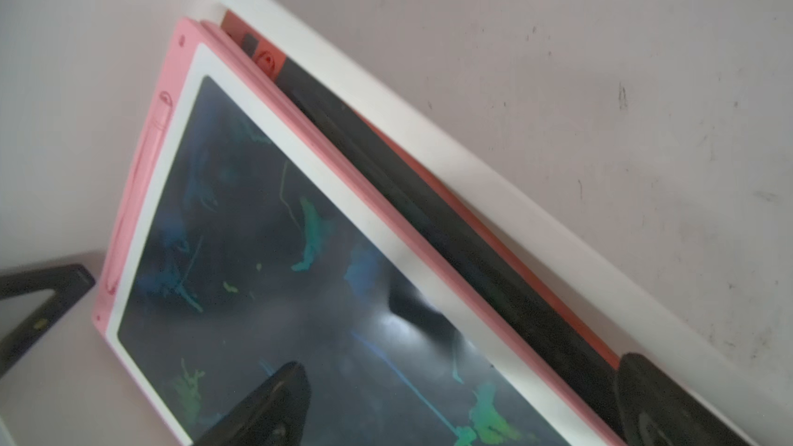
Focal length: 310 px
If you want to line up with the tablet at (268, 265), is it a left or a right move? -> I'm going with left.
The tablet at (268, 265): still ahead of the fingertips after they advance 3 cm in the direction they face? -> yep
